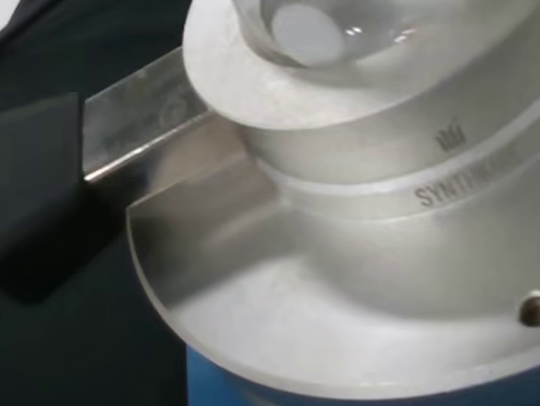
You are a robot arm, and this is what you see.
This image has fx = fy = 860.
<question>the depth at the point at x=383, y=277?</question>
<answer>14.4 cm.</answer>
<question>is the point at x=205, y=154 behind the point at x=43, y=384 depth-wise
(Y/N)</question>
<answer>N.</answer>
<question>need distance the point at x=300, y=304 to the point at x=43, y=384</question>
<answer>18.2 cm.</answer>
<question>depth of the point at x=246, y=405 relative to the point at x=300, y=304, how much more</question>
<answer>3.3 cm.</answer>
